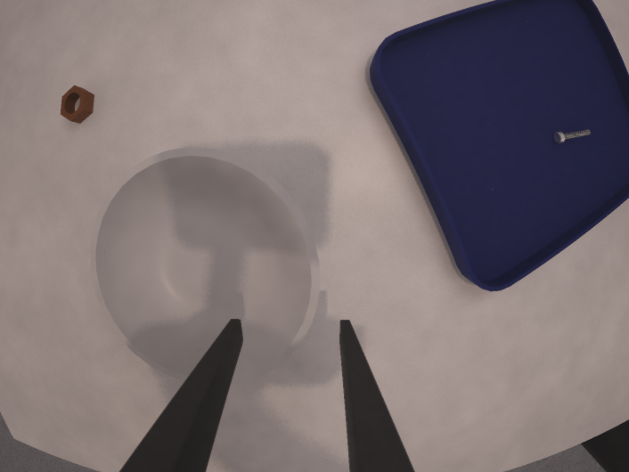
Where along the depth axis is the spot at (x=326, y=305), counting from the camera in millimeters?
147
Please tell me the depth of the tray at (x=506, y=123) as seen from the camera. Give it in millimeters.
130
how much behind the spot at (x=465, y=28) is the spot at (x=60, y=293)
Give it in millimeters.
24
